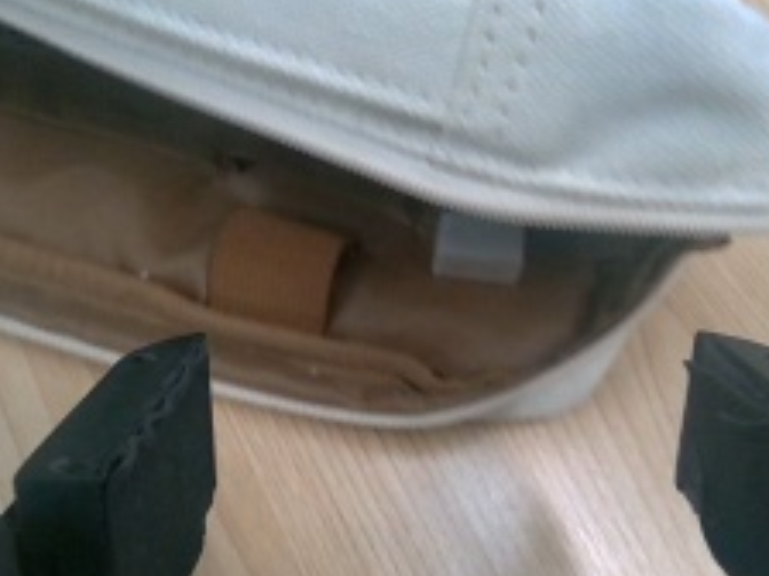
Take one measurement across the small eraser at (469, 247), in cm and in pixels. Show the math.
Physical span ≈ 1.7 cm
Edges: (437, 243), (522, 255)
Span in pixels = √((522 − 437)² + (255 − 243)²) = 86 px
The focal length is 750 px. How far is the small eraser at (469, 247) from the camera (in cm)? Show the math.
Distance = focal length × physical span / span in pixels = 750 × 1.7 / 86 = 14.8 cm
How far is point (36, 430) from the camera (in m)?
0.153
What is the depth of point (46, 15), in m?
0.120
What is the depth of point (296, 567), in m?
0.143
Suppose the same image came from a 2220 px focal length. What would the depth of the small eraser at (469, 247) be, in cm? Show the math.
Distance = focal length × physical span / span in pixels = 2220 × 1.7 / 86 = 43.9 cm
